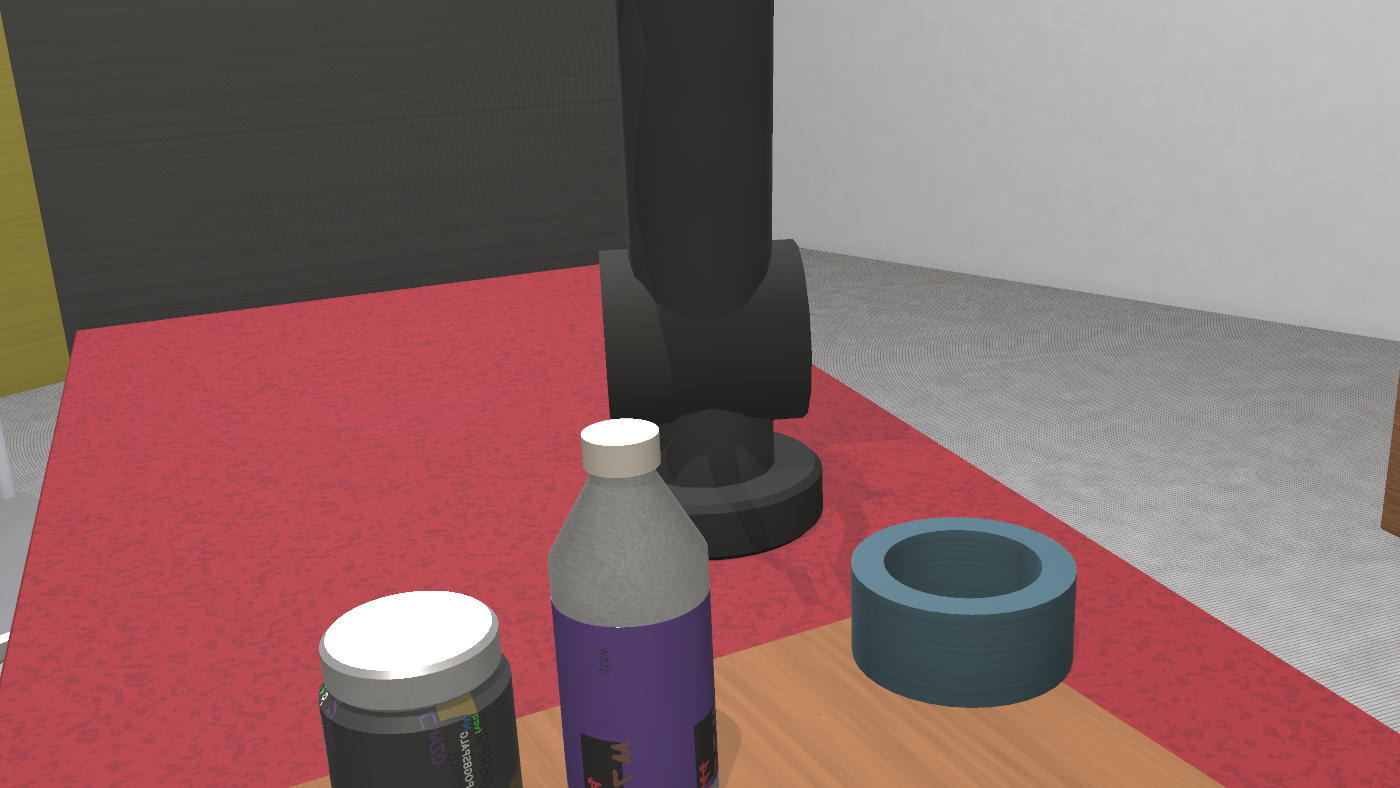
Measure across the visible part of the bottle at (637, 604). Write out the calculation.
True size ≈ 6.1 cm
Edge pixels: (552, 609), (710, 601)
Size in the image = √((710 − 552)² + (609 − 601)²) = 158 px
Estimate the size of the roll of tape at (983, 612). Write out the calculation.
True size ≈ 10.4 cm
Edge pixels: (851, 612), (1074, 612)
Size in the image = 1074 − 851 = 223 px
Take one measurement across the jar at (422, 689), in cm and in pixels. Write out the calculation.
True size ≈ 6.1 cm
Edge pixels: (320, 689), (512, 689)
Size in the image = 512 − 320 = 192 px
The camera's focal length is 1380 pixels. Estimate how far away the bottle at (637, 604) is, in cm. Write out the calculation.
Depth = focal length × true size / size in the image = 1380 × 6.1 / 158 = 53.3 cm
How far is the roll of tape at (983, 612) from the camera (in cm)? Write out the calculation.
Depth = focal length × true size / size in the image = 1380 × 10.4 / 223 = 64.4 cm
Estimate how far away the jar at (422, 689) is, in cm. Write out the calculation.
Depth = focal length × true size / size in the image = 1380 × 6.1 / 192 = 43.8 cm
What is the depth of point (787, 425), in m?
1.009
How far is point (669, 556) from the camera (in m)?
0.521
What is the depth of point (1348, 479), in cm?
277.8
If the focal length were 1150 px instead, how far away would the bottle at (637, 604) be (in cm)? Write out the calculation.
Depth = focal length × true size / size in the image = 1150 × 6.1 / 158 = 44.4 cm
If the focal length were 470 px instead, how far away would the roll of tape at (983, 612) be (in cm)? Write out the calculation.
Depth = focal length × true size / size in the image = 470 × 10.4 / 223 = 21.9 cm
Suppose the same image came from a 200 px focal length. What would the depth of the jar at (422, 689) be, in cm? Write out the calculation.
Depth = focal length × true size / size in the image = 200 × 6.1 / 192 = 6.4 cm
